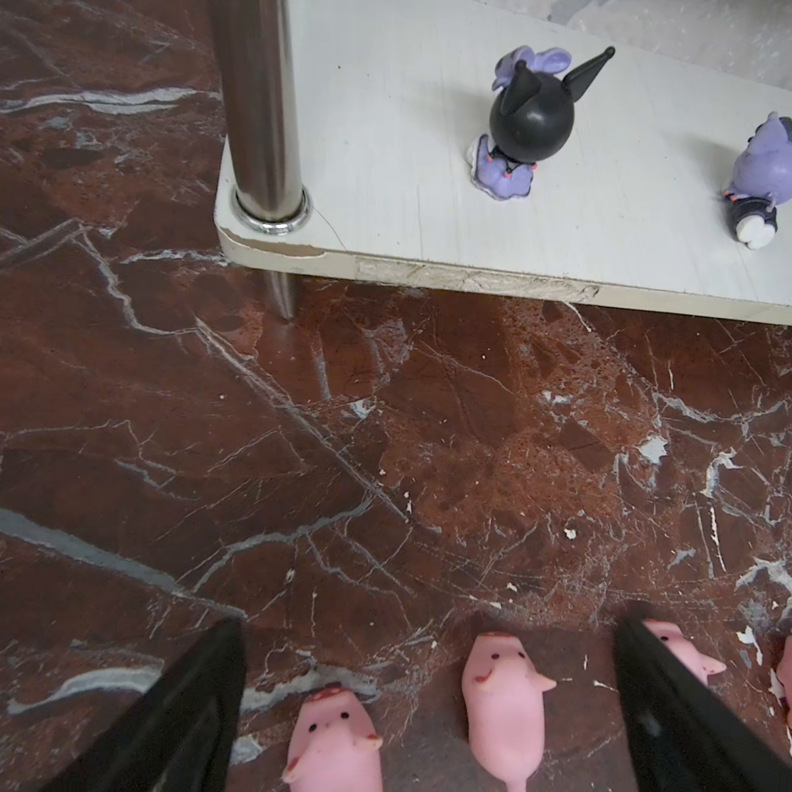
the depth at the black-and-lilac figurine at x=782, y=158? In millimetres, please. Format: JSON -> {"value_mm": 233}
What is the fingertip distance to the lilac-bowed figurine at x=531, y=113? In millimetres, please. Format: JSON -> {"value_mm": 182}
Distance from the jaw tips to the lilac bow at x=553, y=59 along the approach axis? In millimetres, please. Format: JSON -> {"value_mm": 158}
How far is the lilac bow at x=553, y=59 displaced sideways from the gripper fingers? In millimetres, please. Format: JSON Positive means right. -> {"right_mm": 49}
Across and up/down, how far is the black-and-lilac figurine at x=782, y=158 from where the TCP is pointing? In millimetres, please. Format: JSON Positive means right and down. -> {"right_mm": 183, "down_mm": -86}
